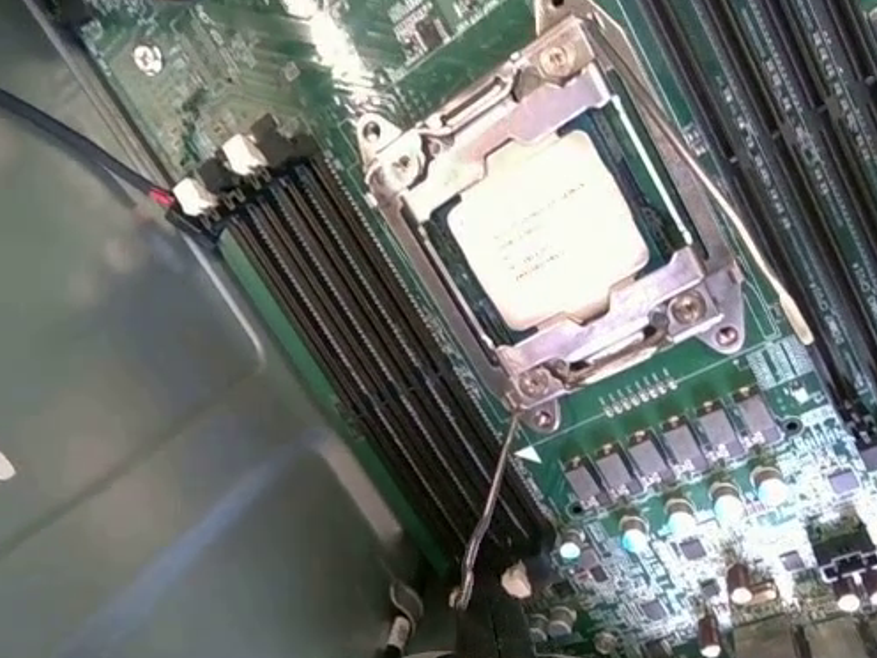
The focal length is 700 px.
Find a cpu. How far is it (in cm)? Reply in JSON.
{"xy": [549, 230], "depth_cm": 18.1}
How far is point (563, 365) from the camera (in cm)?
20.2
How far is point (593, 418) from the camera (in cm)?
20.8
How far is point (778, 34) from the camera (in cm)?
15.5
